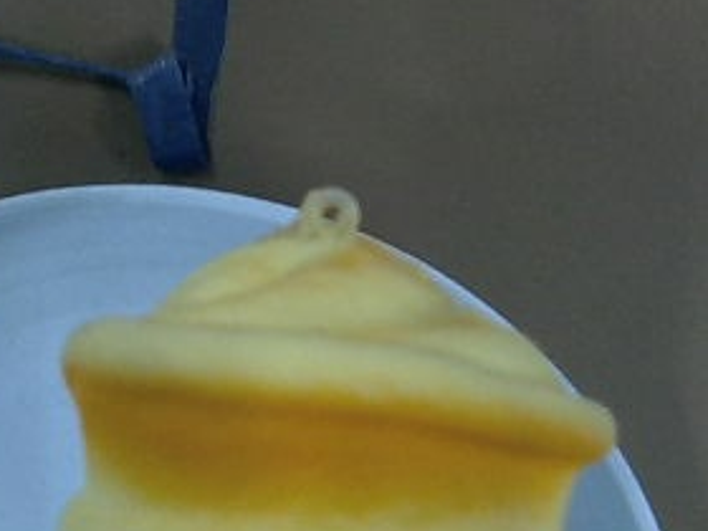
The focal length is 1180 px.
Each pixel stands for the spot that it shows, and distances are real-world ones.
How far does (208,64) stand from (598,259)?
8.3 cm

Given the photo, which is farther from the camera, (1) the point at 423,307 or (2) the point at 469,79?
(2) the point at 469,79

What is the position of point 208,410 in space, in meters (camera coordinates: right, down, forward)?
(-0.014, 0.014, 0.113)

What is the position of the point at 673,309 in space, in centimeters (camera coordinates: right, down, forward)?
(6.1, 0.9, 23.4)

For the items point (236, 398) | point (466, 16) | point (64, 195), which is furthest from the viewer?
point (466, 16)

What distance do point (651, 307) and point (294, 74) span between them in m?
0.08

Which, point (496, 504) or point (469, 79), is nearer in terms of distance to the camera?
point (496, 504)

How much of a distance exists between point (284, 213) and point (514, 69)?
0.05 meters

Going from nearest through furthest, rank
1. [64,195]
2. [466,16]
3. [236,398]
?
1. [236,398]
2. [64,195]
3. [466,16]

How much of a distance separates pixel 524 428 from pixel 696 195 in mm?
125

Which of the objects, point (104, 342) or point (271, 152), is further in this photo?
point (271, 152)

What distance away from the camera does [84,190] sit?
0.656ft

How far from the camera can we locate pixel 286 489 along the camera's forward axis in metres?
0.11

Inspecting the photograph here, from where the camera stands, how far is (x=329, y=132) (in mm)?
224

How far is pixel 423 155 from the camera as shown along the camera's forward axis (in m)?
0.23

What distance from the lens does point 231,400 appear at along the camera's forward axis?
0.369 ft

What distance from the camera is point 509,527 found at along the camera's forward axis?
11.6 centimetres

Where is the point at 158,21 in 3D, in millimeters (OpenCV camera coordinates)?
(-37, -46, 219)

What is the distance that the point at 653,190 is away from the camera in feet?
0.75

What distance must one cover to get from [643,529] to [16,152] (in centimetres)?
13.4

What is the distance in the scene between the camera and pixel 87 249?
0.702ft

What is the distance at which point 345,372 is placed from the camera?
114mm

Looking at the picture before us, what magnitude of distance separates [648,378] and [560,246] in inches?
1.24
